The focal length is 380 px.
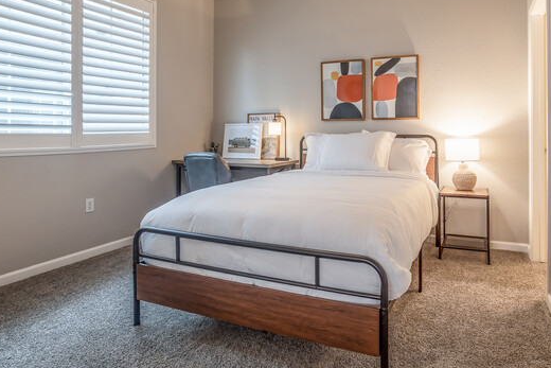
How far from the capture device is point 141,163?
4.01 metres

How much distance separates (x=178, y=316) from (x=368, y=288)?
1278 millimetres

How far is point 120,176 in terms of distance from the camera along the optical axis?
3.79 meters

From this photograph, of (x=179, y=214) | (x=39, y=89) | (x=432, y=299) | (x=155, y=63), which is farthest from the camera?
(x=155, y=63)

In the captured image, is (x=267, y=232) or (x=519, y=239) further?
(x=519, y=239)

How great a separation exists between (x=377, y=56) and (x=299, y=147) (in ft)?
4.33

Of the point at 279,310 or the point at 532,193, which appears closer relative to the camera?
the point at 279,310

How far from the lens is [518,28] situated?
3331mm

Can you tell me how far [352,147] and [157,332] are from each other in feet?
7.25

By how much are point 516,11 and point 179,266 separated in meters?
3.60

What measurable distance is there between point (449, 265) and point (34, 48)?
3.73 m

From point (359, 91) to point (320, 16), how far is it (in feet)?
3.23

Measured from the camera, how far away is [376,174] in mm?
3174

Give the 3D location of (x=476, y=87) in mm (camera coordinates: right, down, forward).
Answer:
(1924, -923, 3533)

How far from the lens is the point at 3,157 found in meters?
2.88

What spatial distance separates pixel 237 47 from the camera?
474cm

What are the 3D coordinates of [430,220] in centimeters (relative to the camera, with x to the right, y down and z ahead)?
(111, 26, 268)

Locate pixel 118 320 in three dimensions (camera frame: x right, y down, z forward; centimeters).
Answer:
(-92, 80, 231)

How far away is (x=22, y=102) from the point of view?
2.94 m

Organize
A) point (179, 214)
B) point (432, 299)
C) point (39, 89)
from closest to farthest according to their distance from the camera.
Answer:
point (179, 214), point (432, 299), point (39, 89)

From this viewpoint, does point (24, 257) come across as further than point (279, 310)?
Yes

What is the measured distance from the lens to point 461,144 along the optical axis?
131 inches

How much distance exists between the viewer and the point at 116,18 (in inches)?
142
